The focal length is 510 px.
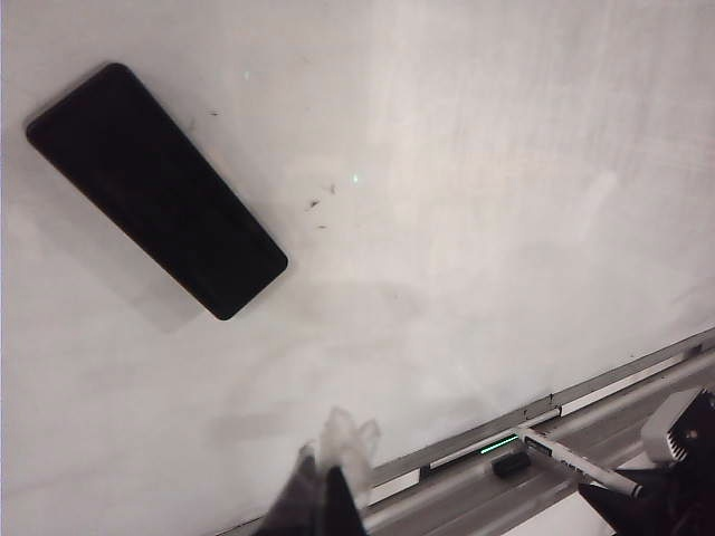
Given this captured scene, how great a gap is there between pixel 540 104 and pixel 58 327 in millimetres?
331

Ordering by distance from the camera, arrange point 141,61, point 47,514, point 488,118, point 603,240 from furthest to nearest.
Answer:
point 603,240 > point 488,118 > point 47,514 > point 141,61

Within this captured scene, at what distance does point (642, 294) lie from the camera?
538mm

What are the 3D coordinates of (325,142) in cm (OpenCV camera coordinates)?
(-2.3, -7.1, 28.5)

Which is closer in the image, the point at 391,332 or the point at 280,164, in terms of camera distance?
the point at 280,164

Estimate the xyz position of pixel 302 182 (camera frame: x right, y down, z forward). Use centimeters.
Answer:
(-3.7, -4.9, 28.6)

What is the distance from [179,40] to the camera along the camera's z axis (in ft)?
0.753

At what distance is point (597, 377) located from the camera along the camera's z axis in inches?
21.57

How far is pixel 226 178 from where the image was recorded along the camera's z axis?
0.262 metres

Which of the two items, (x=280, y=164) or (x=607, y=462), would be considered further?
(x=607, y=462)

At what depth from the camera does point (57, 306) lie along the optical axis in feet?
0.791

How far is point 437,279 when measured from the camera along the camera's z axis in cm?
36.9

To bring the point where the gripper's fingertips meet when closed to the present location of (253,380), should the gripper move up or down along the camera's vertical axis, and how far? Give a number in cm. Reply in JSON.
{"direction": "down", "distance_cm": 3.1}

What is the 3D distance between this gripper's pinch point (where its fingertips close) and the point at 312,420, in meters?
0.266

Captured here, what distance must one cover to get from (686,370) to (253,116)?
615 millimetres

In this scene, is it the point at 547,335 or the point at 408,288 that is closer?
the point at 408,288

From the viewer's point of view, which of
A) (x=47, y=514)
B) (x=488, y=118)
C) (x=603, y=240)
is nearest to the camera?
(x=47, y=514)

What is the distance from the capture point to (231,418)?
1.031 ft

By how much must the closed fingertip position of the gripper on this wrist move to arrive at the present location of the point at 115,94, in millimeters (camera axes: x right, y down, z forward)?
(-93, -109, 113)

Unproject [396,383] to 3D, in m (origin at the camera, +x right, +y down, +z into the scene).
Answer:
(0.022, 0.086, 0.383)

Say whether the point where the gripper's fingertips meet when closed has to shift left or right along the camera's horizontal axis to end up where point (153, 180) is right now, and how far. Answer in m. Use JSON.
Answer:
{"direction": "left", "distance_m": 0.085}

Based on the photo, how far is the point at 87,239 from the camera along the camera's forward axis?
238mm

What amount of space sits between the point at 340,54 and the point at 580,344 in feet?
1.233

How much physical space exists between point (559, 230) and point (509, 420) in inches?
7.32

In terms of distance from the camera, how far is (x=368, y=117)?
0.294 metres

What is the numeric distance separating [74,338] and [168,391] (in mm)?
59

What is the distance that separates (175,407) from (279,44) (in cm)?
20.6
